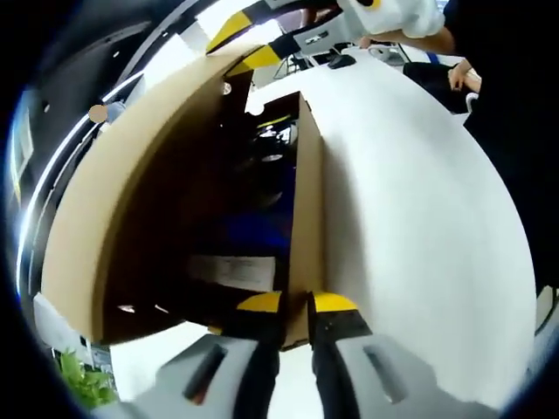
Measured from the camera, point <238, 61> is 11.5 cm away.
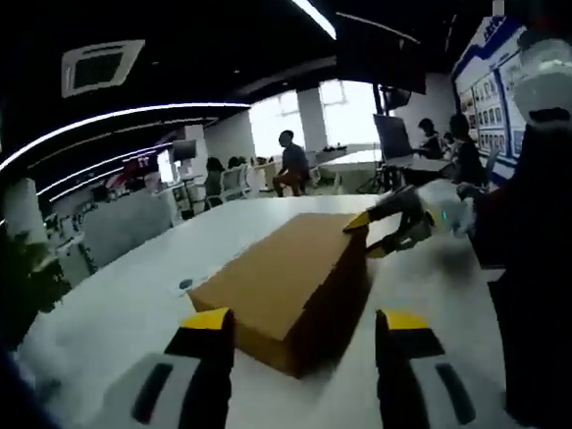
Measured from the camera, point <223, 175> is 292.9 cm away.
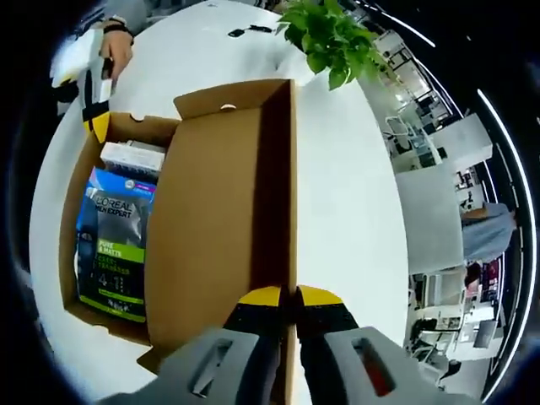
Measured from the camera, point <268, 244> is 14.1 cm away.
